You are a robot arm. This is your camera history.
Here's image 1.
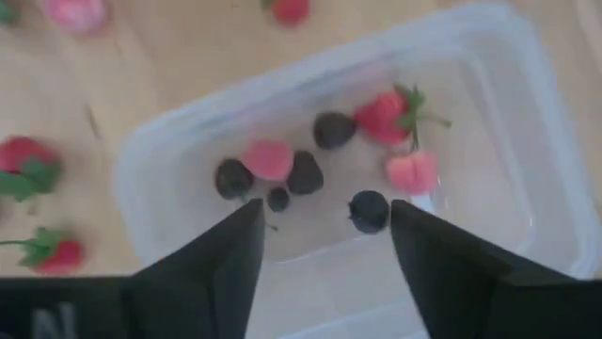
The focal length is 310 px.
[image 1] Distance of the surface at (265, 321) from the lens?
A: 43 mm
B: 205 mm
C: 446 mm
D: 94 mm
B
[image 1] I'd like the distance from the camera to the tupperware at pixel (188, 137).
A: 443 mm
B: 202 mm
B
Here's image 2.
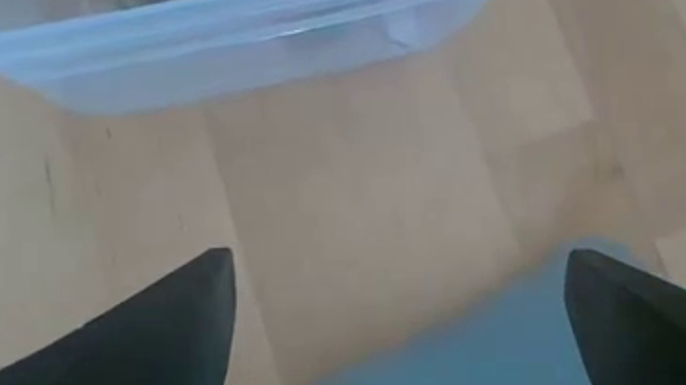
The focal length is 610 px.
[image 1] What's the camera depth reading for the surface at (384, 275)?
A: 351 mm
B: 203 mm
B
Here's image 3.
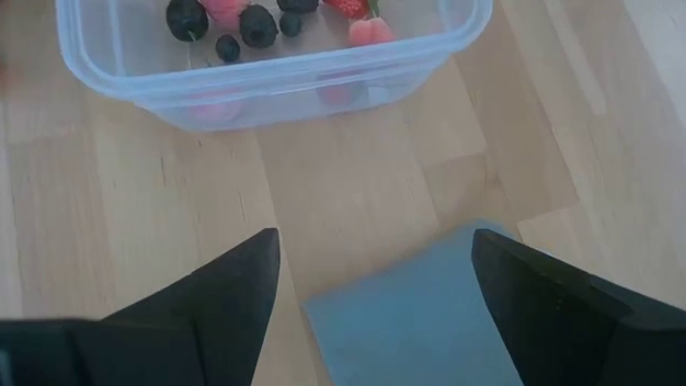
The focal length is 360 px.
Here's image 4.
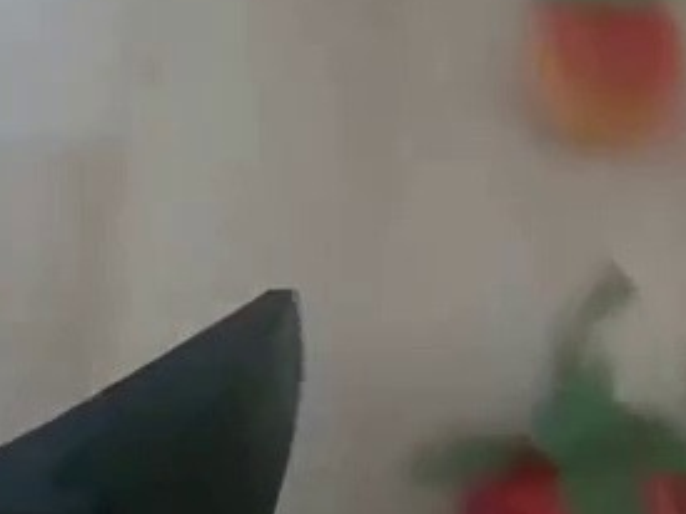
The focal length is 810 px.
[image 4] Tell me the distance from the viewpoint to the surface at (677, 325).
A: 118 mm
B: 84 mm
A
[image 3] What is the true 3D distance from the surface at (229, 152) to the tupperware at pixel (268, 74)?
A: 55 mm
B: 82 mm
B
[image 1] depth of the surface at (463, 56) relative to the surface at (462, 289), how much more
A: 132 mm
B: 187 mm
A
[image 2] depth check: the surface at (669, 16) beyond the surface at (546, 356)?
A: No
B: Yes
B
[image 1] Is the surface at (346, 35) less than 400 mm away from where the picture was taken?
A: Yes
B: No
A
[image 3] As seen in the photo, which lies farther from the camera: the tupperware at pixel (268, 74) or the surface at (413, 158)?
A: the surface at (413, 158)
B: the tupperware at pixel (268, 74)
A
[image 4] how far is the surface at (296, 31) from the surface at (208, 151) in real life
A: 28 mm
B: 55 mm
A
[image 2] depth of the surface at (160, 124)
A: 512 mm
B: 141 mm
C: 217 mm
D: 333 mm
C
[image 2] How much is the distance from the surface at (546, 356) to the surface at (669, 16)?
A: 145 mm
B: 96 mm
A
